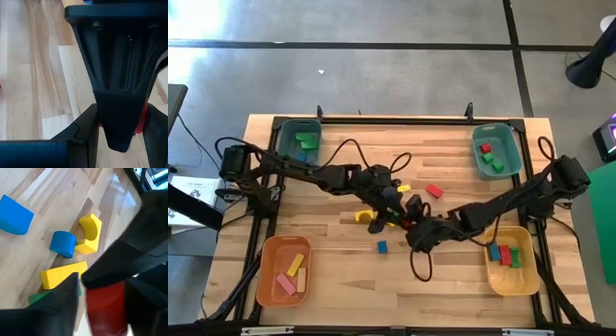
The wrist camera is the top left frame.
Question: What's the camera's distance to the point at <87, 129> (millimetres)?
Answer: About 69 millimetres.

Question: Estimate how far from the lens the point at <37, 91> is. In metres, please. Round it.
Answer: 0.25 metres or so.

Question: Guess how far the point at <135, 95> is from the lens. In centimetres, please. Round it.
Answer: The depth is 7 centimetres.

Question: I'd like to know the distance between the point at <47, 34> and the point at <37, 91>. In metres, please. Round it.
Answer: roughly 0.14 metres

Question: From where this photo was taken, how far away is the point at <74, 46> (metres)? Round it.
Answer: Looks like 0.31 metres.

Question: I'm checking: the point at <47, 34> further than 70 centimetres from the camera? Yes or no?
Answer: No.

